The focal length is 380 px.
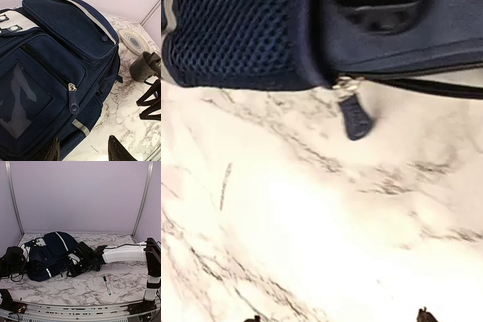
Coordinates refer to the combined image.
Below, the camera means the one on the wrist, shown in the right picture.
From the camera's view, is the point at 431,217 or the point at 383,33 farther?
the point at 431,217

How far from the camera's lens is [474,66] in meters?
0.110

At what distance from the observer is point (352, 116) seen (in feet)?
0.564

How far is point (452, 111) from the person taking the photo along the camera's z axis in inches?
6.17

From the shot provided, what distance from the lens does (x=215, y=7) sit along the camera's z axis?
131 mm

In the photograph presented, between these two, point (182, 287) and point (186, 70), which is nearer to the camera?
point (186, 70)

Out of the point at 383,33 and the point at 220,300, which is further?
the point at 220,300

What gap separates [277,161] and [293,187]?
0.054 feet

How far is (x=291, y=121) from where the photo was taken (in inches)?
7.57

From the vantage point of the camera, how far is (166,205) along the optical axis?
0.773 feet

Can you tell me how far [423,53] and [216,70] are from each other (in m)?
0.077

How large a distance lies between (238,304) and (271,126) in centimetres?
10.5

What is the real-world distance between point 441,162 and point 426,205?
2.0 centimetres

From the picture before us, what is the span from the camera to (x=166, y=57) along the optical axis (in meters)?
0.144

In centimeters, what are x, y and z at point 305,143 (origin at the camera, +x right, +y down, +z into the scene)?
(-0.8, -0.9, 18.9)

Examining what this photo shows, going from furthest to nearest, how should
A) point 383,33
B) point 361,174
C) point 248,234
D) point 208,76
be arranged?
point 248,234 > point 361,174 > point 208,76 > point 383,33

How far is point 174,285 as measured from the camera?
0.766 feet

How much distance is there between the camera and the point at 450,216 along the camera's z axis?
0.157 m

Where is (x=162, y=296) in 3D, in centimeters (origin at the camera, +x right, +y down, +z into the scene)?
(-11.3, 9.6, 24.0)

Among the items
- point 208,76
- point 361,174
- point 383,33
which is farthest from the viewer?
point 361,174

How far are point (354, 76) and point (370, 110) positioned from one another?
43 millimetres

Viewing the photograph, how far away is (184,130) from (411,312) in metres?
0.169

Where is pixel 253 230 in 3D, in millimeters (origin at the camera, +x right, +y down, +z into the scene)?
(-38, 38, 203)
